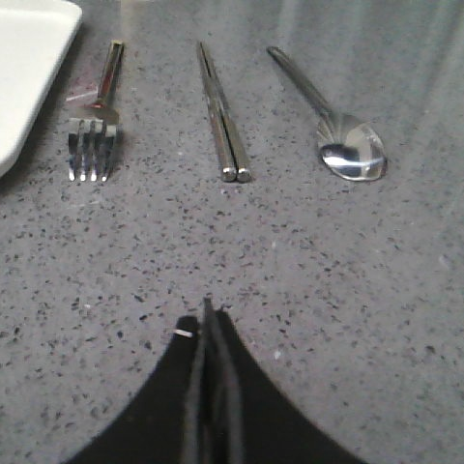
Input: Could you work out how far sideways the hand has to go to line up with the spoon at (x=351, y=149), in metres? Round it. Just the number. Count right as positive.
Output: 0.08
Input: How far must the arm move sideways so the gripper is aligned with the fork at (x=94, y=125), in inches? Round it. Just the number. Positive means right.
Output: -2
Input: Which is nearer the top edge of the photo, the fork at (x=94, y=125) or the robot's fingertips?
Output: the fork at (x=94, y=125)
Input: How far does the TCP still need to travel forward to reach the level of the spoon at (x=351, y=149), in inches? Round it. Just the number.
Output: 6
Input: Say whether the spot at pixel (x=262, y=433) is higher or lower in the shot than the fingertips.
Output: lower
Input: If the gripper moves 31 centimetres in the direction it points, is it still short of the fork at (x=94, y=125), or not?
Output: nope
